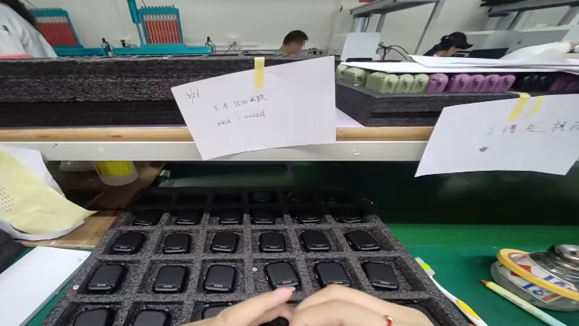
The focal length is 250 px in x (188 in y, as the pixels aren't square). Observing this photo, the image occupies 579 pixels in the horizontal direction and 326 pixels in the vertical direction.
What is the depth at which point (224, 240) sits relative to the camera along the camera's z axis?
33.8 centimetres

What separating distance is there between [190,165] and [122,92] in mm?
484

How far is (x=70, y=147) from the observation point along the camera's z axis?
0.237m

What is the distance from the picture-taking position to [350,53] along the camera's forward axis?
7.781 ft

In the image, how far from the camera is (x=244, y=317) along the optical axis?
0.138 meters

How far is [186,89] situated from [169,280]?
11.13 inches

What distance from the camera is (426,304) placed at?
0.953ft

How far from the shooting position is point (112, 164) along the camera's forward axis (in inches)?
17.70

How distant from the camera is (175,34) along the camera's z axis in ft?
8.062

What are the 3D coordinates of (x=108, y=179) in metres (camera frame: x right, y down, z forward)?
(-0.374, 0.041, 0.452)

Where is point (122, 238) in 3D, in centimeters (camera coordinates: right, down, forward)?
(-24.8, 14.9, 31.6)

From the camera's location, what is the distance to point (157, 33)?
243.3 centimetres

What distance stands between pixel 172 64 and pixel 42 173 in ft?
0.754

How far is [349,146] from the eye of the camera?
0.935ft

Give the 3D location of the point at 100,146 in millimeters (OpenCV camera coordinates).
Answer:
(-207, -25, 243)

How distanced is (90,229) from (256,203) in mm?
292

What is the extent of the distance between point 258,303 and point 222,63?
0.245 m

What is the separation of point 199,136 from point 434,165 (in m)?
0.252
